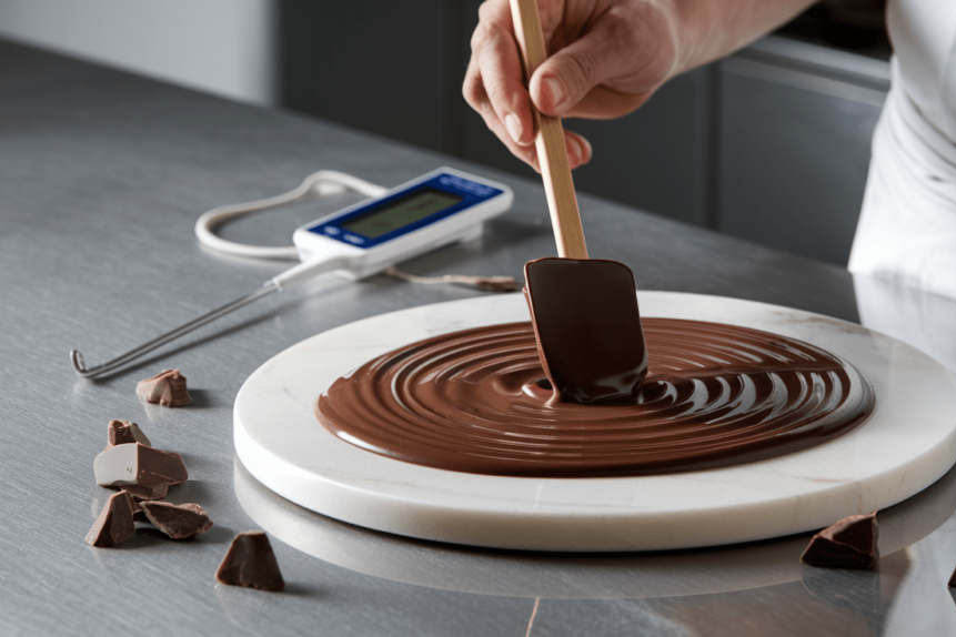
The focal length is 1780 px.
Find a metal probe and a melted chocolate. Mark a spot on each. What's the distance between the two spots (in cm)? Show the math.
Metal probe: at (170, 335), depth ≈ 90.3 cm
Melted chocolate: at (621, 436), depth ≈ 76.5 cm
Offset across the image ≈ 22.9 cm
Depth offset = 90.3 - 76.5 = 13.8 cm
Distance = √(offset across the image² + depth offset²) = √(22.9² + 13.8²) = 26.7 cm
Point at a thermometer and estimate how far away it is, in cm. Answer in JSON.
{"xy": [353, 235], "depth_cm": 100.9}
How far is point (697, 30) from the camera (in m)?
1.040
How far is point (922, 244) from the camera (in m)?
1.041
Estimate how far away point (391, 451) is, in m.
0.752
